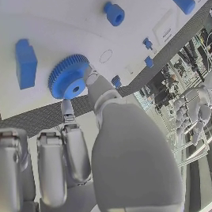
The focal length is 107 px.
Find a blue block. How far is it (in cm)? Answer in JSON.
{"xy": [25, 62], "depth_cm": 5.6}
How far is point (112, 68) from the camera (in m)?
0.195
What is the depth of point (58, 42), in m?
0.085
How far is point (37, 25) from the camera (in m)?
0.061
